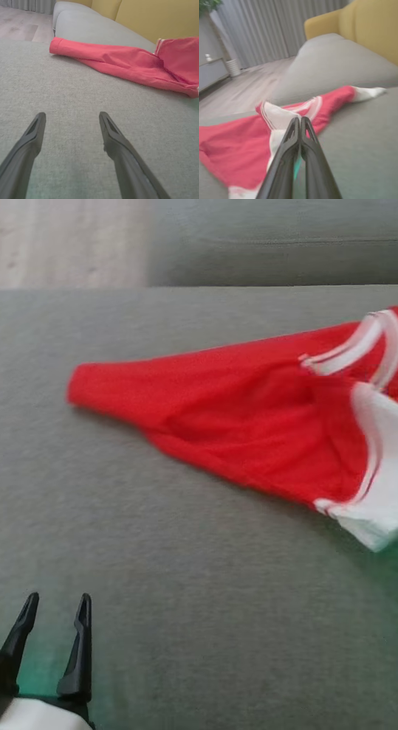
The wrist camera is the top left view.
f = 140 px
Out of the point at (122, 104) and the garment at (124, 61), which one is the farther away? the garment at (124, 61)
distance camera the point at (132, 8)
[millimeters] 1265 mm
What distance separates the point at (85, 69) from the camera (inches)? 10.2 in
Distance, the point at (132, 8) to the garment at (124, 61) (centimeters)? 122.0 cm
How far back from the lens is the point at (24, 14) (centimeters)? 231.0 cm
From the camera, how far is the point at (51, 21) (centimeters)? 238.9 cm
